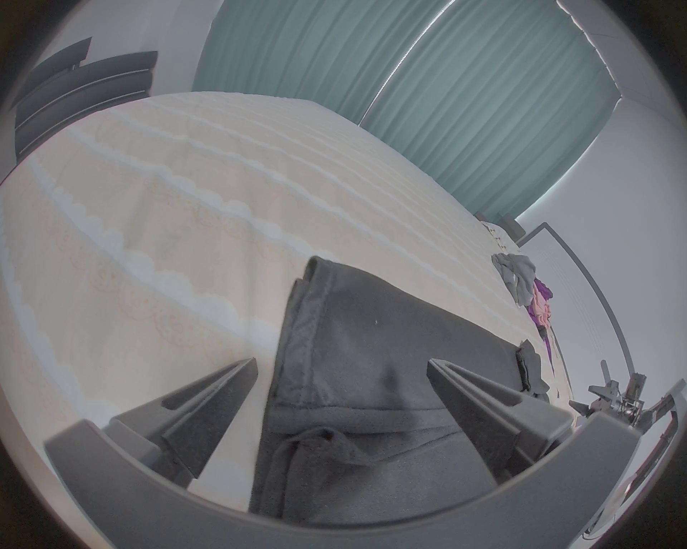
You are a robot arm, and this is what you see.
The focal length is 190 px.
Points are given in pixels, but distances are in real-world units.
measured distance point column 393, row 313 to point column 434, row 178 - 65.8 in.
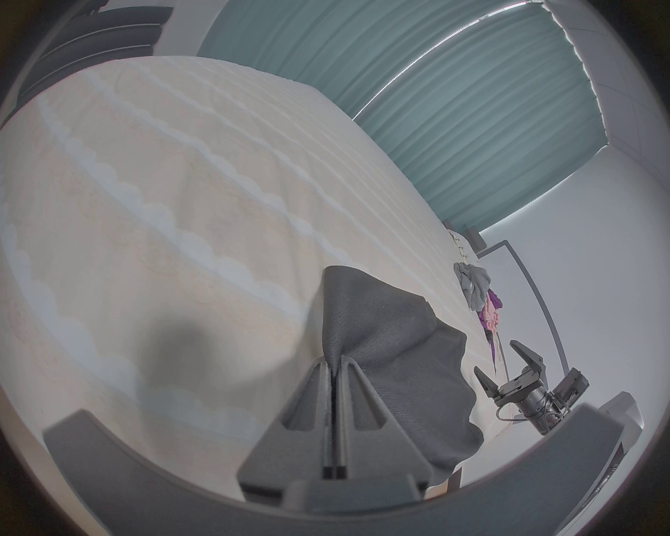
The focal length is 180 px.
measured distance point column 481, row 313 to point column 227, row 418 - 40.2 in.
